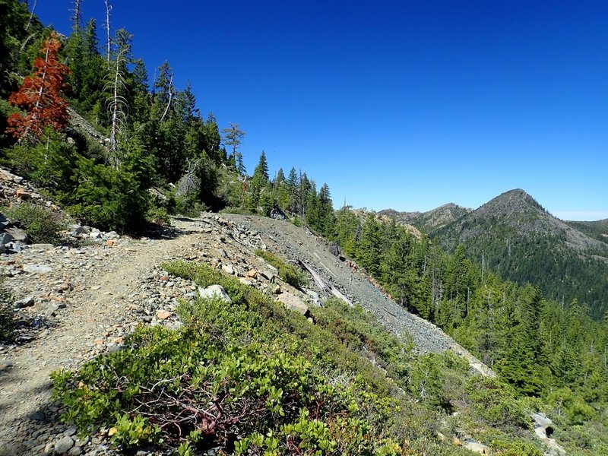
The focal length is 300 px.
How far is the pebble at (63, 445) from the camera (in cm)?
297.3
